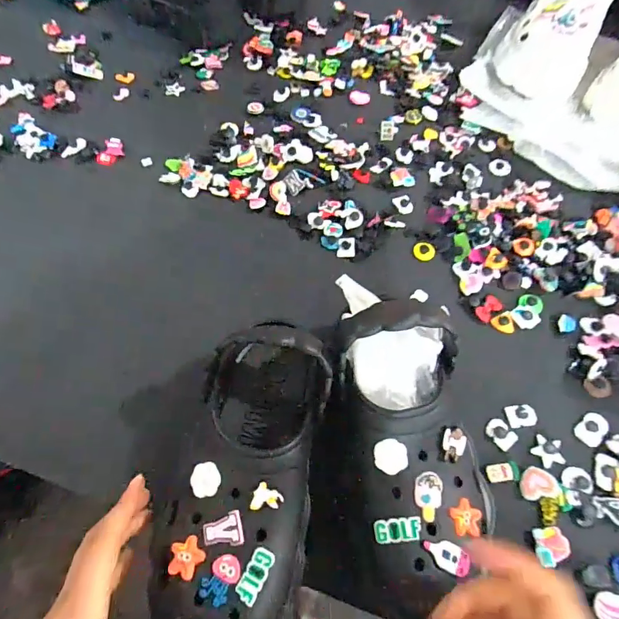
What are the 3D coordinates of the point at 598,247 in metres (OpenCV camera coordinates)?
(0.331, -0.071, 0.496)

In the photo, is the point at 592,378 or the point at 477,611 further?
the point at 592,378

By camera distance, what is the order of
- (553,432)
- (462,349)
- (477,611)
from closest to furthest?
(477,611), (553,432), (462,349)

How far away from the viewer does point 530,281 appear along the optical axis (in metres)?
0.476

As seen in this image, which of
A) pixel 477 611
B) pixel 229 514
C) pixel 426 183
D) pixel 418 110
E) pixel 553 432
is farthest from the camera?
pixel 418 110

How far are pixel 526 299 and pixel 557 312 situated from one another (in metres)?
0.033

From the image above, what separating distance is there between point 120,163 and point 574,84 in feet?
2.075

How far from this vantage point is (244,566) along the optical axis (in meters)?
0.280

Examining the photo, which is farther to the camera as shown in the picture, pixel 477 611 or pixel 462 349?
pixel 462 349

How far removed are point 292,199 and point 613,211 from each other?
0.392 m

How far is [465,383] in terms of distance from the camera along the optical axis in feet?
1.392

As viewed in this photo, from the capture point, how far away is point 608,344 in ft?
1.438

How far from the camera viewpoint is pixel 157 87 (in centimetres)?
64.8

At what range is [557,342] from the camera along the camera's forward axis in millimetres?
446

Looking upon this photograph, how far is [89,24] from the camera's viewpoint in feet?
2.374

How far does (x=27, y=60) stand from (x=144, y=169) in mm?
320

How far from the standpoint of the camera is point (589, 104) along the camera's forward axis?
24.10 inches

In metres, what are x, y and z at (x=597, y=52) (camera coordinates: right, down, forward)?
(0.448, -0.400, 0.673)

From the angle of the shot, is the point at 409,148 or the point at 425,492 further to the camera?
the point at 409,148

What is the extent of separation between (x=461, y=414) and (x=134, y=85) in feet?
2.099

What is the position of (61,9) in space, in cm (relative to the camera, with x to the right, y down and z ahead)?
(-42.5, -51.3, 74.1)

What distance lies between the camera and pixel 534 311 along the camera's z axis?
0.458 m

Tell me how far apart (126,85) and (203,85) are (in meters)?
0.112
